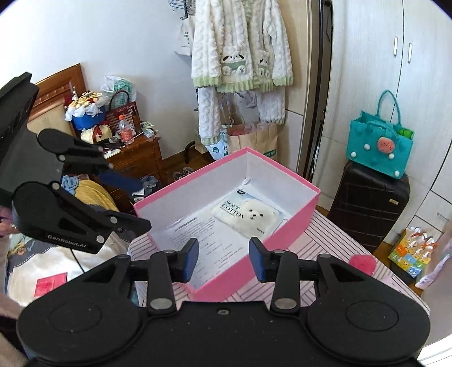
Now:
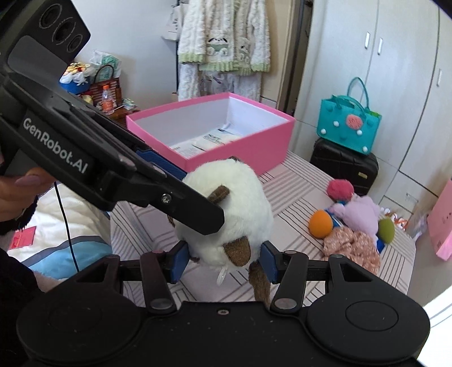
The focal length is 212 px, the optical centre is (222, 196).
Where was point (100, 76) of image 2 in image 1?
[115, 103]
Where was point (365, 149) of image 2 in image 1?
[397, 173]
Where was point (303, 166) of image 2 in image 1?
[328, 233]
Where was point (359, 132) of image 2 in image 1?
[391, 155]
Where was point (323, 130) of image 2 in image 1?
[354, 153]
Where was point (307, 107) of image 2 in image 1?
[336, 123]
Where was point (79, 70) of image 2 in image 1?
[91, 101]
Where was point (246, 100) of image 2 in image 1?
[266, 158]
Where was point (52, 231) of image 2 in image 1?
hidden
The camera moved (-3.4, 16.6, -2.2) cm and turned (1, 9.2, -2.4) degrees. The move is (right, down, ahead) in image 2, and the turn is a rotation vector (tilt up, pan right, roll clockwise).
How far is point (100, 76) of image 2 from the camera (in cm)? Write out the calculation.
Same point in image 1: (115, 103)
Lens distortion: too large to triangulate
Depth by eye ≈ 99.7 cm
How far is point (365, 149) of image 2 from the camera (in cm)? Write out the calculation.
Same point in image 1: (397, 173)
Lens distortion: too large to triangulate
Depth by eye ≈ 81.3 cm
